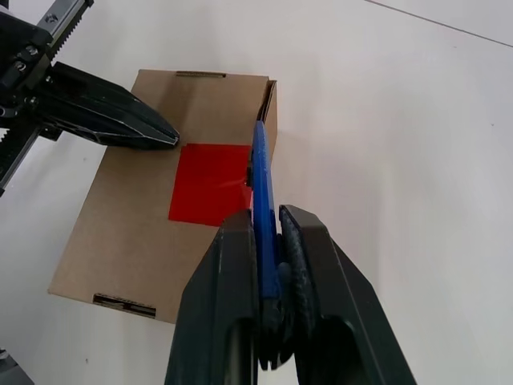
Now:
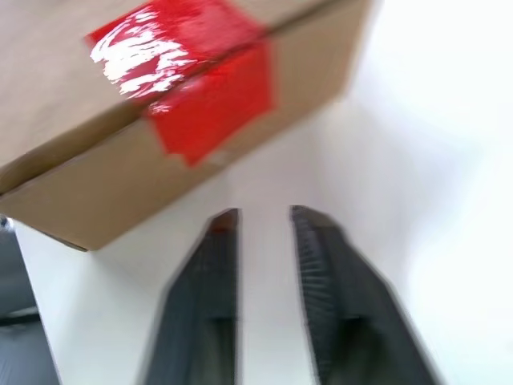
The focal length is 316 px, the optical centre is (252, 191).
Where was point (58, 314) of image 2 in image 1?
out of view
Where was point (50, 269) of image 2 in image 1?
out of view
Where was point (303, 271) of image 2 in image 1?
on the gripper
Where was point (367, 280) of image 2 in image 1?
on the gripper
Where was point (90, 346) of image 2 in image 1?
out of view
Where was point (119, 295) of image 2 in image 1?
out of view
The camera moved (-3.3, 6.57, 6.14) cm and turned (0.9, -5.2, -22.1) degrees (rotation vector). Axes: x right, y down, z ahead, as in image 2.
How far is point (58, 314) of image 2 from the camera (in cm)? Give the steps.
Same point in image 1: out of view, so can't triangulate
Depth ~ 12.1 cm
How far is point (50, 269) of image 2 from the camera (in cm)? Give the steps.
Same point in image 1: out of view, so can't triangulate
Depth ~ 12.9 cm
